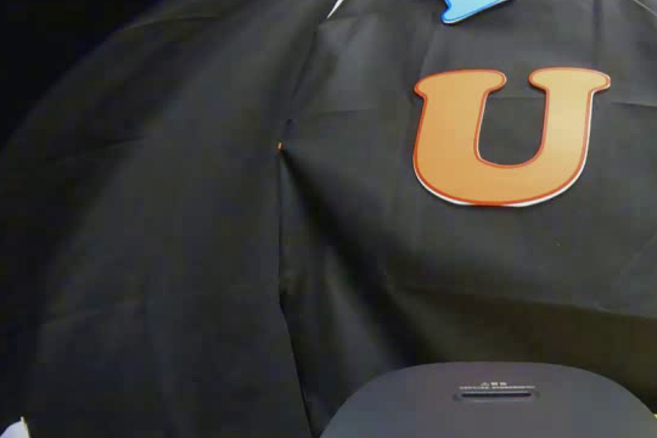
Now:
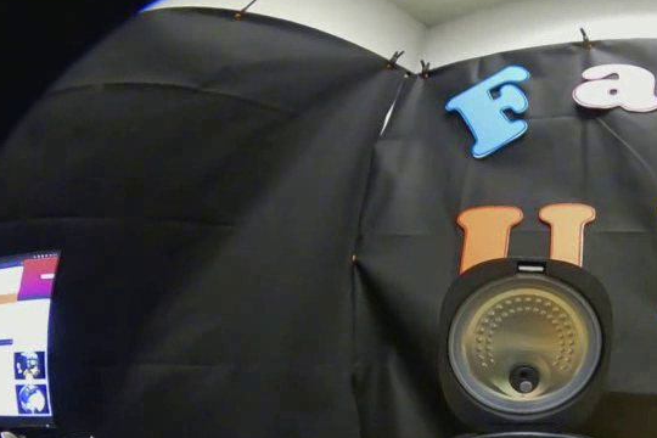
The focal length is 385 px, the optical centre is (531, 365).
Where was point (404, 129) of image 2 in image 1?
[358, 8]
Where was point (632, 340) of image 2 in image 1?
[654, 246]
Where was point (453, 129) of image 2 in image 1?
[420, 0]
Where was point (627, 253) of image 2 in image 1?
[654, 133]
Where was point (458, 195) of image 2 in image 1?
[418, 63]
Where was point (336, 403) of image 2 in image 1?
[265, 330]
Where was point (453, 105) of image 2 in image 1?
out of view
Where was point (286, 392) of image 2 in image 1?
[203, 326]
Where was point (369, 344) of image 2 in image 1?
[300, 253]
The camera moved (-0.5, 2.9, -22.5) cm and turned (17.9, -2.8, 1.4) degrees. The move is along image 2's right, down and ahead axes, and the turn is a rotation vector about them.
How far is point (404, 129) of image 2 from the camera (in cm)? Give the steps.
In image 1: (358, 8)
Lens distortion: too large to triangulate
Depth by eye ≈ 88.6 cm
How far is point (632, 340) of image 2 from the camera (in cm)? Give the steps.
In image 1: (654, 246)
Lens distortion: too large to triangulate
Depth by eye ≈ 75.3 cm
